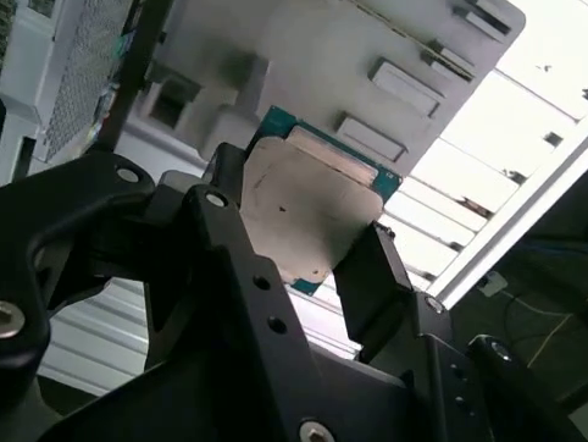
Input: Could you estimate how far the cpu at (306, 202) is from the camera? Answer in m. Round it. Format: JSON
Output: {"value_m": 0.15}
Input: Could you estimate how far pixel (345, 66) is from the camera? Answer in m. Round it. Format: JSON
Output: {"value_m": 0.36}
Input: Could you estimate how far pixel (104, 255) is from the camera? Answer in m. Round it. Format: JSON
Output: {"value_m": 0.10}
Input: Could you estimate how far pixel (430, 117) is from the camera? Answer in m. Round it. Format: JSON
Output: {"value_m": 0.37}
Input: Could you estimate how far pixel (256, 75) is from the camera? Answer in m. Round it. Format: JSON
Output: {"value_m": 0.32}
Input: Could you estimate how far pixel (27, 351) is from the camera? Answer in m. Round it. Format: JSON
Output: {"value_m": 0.06}
